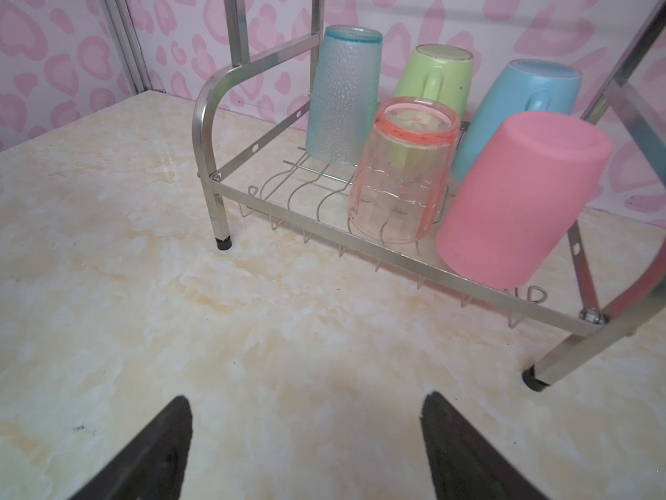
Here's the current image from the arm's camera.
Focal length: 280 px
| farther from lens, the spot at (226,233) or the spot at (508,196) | the spot at (226,233) |
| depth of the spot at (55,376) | 0.196 m |
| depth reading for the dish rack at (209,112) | 0.223 m |
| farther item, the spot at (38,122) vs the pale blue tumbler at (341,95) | the spot at (38,122) |
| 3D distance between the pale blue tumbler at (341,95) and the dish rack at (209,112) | 0.134 m |
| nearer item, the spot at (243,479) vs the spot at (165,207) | the spot at (243,479) |
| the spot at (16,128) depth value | 0.440 m |
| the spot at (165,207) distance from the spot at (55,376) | 0.199 m |
